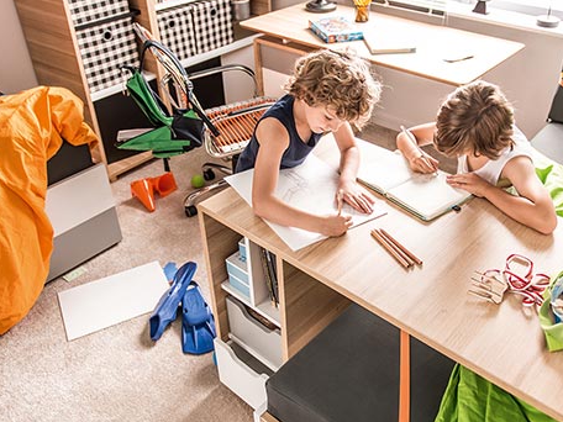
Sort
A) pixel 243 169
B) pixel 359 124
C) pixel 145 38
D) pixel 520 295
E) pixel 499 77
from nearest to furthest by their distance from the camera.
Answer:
pixel 520 295, pixel 359 124, pixel 243 169, pixel 145 38, pixel 499 77

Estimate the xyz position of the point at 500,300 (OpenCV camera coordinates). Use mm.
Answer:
(454, 186, 1159)

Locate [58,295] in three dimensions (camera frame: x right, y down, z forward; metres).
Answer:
(-0.89, 0.34, 2.40)

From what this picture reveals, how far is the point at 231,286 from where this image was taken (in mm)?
1800

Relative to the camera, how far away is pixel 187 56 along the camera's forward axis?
326 cm

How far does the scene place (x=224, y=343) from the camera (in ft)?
6.11

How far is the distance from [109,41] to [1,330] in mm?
1445

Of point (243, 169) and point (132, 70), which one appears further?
point (132, 70)

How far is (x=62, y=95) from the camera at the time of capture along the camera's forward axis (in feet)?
7.58

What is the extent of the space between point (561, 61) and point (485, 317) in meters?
2.01

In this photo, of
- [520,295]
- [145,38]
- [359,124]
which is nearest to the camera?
[520,295]

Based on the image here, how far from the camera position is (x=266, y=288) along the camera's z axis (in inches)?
67.9

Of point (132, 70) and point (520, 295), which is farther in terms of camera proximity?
point (132, 70)

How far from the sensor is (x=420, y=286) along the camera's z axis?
48.2 inches

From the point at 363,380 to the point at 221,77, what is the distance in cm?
260

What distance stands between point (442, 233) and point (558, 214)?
1.83ft

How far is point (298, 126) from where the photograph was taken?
5.64ft

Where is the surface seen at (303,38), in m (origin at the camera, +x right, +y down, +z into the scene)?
(0.11, -0.82, 2.75)

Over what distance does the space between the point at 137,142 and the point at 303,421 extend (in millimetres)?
1536

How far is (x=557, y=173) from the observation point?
188 cm

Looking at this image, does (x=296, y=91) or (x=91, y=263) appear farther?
(x=91, y=263)

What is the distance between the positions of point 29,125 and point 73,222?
47cm

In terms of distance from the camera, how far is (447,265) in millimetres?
1272
